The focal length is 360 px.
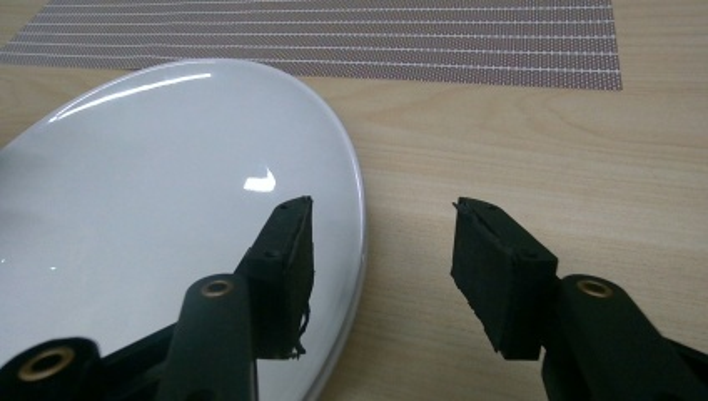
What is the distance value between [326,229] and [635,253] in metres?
0.12

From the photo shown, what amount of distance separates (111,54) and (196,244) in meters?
0.20

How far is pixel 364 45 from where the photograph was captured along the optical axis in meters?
0.22

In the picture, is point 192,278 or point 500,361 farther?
point 192,278

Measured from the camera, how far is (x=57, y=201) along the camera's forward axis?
188 millimetres

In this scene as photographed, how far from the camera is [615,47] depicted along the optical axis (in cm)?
18.4

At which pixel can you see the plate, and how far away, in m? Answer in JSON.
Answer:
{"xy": [169, 186], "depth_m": 0.184}

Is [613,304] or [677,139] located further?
[677,139]

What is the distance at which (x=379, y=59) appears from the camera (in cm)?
21.1

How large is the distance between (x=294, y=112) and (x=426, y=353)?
0.378 feet

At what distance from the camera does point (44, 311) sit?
0.545ft

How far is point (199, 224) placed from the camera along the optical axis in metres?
0.17

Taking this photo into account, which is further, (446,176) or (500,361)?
(446,176)

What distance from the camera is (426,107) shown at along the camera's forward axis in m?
0.19

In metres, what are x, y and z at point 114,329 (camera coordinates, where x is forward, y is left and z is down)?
(0.152, 0.101, 0.055)

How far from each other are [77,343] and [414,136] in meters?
0.15

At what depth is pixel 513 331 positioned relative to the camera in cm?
7.3

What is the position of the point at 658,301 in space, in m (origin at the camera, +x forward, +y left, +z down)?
(0.124, -0.105, 0.035)
